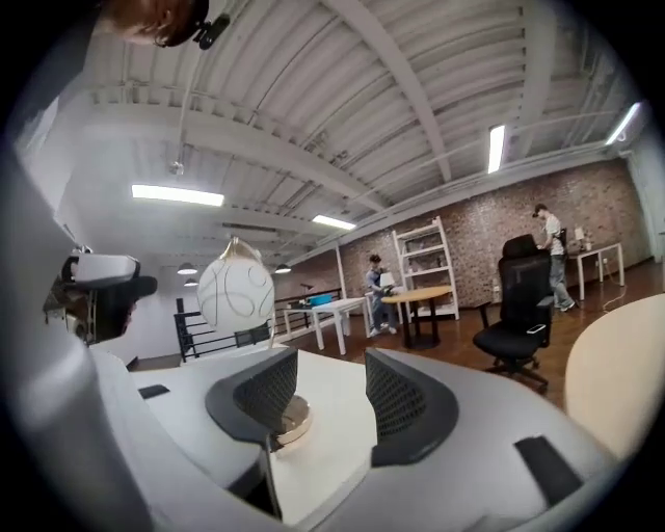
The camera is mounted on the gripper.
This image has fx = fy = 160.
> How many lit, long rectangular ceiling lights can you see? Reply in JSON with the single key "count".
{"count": 4}
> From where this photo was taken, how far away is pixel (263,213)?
3.24 metres
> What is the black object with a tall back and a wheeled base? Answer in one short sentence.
It is an office chair.
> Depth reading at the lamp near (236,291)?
0.20 metres
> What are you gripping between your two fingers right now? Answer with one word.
Nothing
